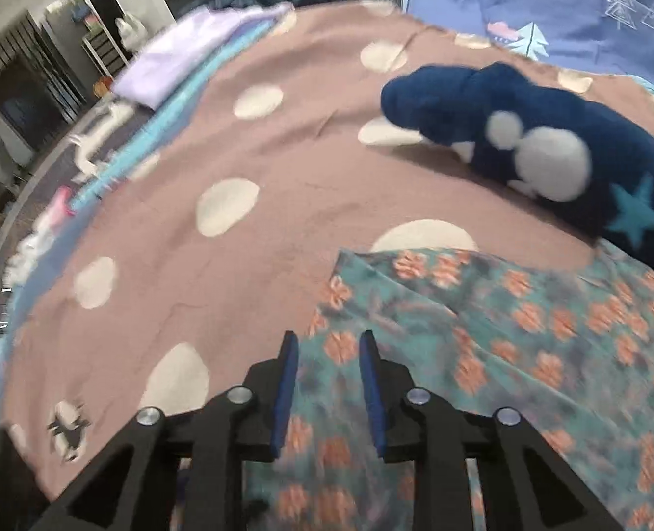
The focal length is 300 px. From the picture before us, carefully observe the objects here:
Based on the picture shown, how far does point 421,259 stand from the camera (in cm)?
17.8

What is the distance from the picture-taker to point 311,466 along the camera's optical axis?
0.134 metres

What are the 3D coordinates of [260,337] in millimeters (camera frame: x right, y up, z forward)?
(-44, -48, 194)

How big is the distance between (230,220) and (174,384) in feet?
0.518

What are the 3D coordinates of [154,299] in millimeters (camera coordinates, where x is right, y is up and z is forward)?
(-165, -33, 252)

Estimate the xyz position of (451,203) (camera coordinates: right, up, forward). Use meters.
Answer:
(0.095, 0.048, 0.213)

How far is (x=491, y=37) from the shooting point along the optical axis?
0.431 m

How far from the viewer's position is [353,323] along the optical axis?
0.172 meters

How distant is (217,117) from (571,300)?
0.446m

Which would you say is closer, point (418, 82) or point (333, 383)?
point (333, 383)

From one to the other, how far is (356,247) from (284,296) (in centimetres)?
6.0

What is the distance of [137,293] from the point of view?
26.3 centimetres

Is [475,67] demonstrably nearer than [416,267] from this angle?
No

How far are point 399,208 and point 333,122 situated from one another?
0.524 feet

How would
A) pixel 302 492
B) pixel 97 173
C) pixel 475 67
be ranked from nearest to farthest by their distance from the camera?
pixel 302 492 → pixel 475 67 → pixel 97 173

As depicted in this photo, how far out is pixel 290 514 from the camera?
122 mm

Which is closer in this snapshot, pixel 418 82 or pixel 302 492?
pixel 302 492

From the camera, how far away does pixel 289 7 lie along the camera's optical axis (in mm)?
472

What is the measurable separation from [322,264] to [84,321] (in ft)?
0.951

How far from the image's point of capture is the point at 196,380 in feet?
0.626

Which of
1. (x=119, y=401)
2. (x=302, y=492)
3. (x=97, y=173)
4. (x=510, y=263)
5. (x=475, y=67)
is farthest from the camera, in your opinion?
(x=97, y=173)

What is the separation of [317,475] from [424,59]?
49.0 cm

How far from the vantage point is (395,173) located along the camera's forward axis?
0.815 feet
